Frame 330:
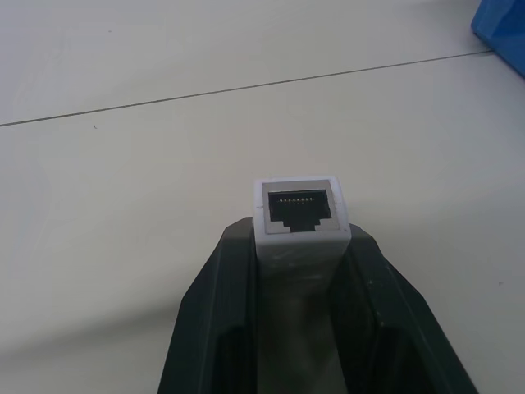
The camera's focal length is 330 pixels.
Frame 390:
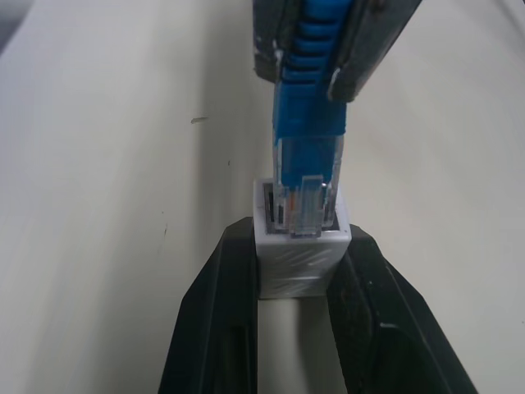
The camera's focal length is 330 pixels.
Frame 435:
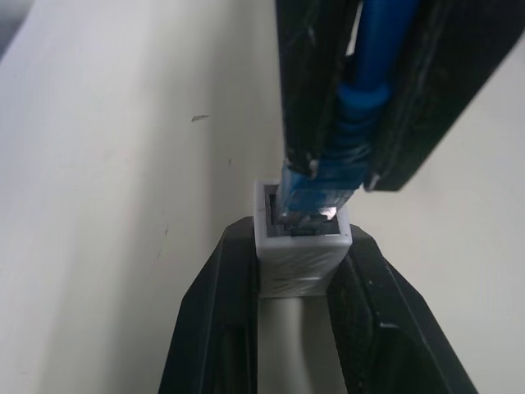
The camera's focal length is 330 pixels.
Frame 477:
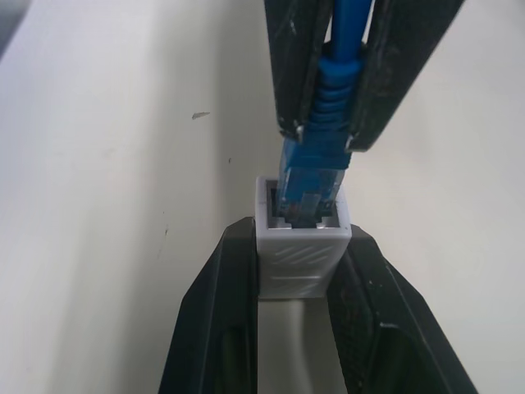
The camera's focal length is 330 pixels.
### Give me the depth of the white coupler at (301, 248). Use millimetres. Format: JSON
{"estimate_mm": 72}

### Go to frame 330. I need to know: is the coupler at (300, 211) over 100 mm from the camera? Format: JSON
{"estimate": false}

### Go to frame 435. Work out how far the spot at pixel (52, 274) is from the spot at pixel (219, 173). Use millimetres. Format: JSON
{"estimate_mm": 61}

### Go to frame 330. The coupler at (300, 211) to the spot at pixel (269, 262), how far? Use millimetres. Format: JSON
{"estimate_mm": 14}

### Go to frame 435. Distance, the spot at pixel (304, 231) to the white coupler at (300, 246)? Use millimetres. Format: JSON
{"estimate_mm": 3}

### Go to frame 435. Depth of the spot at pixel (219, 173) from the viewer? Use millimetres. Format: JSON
{"estimate_mm": 117}

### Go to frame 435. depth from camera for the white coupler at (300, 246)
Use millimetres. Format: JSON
{"estimate_mm": 70}

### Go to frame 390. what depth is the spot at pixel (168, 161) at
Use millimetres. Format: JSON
{"estimate_mm": 119}

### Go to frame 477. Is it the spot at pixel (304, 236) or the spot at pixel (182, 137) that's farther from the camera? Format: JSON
{"estimate": "spot at pixel (182, 137)"}

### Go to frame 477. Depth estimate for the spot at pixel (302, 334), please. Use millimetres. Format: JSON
{"estimate_mm": 88}

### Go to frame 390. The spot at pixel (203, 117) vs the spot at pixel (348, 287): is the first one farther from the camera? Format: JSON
{"estimate": true}

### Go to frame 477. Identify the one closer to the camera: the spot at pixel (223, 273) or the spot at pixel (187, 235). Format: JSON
{"estimate": "spot at pixel (223, 273)"}

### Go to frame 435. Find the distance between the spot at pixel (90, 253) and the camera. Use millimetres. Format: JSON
{"estimate_mm": 100}

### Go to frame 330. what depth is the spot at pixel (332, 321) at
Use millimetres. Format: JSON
{"estimate_mm": 82}

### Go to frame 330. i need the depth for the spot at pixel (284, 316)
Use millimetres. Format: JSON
{"estimate_mm": 87}

